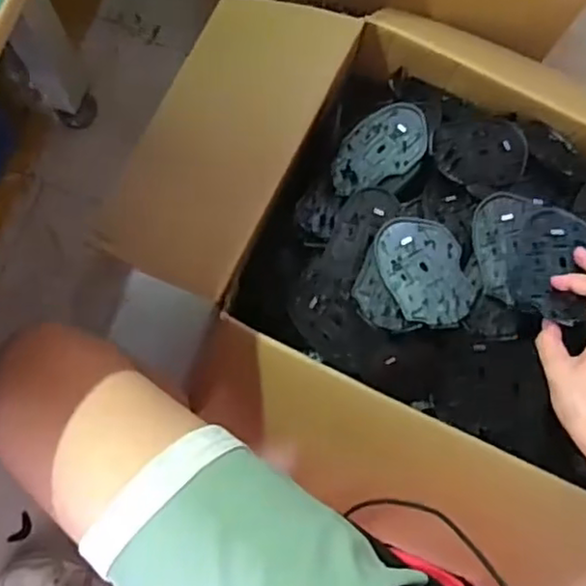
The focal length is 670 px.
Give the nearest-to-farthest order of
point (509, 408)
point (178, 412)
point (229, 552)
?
point (229, 552) < point (178, 412) < point (509, 408)

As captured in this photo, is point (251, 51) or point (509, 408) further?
point (251, 51)

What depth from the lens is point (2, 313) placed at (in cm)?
102.5

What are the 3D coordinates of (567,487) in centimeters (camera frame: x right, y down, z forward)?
(26.9, 19.0, 64.3)

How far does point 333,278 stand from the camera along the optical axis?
2.139 feet

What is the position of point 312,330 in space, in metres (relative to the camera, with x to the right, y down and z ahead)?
(0.020, 0.038, 0.672)

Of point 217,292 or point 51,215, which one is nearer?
point 217,292

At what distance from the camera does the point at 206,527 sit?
1.328 feet

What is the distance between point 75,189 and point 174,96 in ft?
1.220

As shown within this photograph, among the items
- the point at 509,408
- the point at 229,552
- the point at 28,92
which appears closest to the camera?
the point at 229,552

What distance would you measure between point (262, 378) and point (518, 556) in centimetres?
31.7

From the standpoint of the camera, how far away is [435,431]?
0.667m

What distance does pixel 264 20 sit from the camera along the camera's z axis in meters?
0.788

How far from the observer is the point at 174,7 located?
110.6cm

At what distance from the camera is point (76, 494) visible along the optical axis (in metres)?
0.431

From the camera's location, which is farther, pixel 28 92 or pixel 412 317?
pixel 28 92

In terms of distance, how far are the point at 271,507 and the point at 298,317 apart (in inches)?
11.15

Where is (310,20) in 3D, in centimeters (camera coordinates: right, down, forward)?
(2.1, -32.3, 80.5)

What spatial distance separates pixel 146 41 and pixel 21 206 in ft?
1.087

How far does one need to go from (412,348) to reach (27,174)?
0.713 m

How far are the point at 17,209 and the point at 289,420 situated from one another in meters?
0.618

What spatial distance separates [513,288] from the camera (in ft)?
1.956

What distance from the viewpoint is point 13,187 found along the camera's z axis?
3.444 feet
